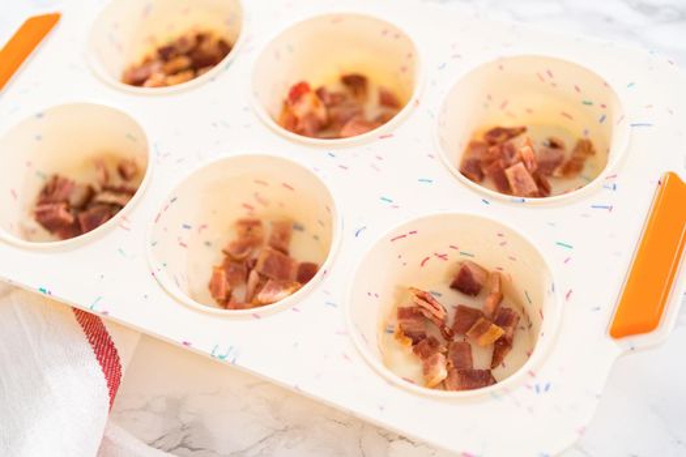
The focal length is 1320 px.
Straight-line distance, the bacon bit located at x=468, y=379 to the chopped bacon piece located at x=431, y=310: 3.3 centimetres.
